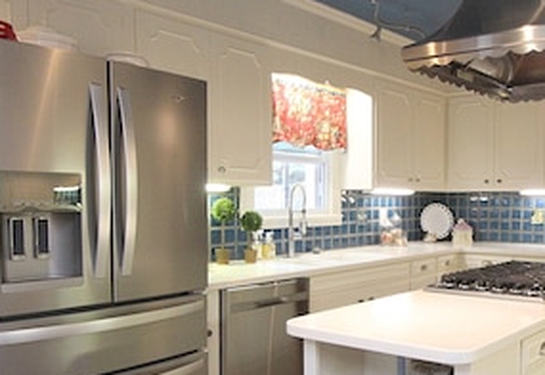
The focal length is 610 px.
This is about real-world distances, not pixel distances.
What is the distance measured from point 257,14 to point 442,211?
260cm

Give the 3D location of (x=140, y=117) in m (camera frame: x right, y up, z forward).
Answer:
(-0.49, 0.26, 2.58)

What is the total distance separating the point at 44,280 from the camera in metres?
2.34

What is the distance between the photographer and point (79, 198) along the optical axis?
2.42m

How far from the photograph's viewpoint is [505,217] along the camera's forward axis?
5202 mm

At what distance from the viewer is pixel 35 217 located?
235cm

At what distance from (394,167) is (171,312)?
2.64 meters

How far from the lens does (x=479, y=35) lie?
2248mm

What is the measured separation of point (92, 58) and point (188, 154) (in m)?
0.51

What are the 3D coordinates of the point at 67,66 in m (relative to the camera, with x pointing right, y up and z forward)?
(-0.68, 0.41, 2.40)

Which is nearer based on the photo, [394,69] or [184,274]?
[184,274]

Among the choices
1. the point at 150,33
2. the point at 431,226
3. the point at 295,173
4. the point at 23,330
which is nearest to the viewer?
the point at 23,330

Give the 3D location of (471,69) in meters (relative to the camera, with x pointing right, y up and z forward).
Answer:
(0.89, 0.53, 2.66)

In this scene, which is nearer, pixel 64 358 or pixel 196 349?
pixel 64 358

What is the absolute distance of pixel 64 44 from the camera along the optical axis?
2.60 meters

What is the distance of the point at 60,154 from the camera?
7.79 ft

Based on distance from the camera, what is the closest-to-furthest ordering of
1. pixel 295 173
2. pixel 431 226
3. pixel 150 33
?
pixel 150 33
pixel 295 173
pixel 431 226

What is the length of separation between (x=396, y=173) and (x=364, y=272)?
122 cm

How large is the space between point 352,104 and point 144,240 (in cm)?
259

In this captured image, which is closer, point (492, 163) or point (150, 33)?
point (150, 33)

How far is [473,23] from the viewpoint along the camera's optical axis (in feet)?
7.72

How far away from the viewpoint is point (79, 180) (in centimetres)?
242

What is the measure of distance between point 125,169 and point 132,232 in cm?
24
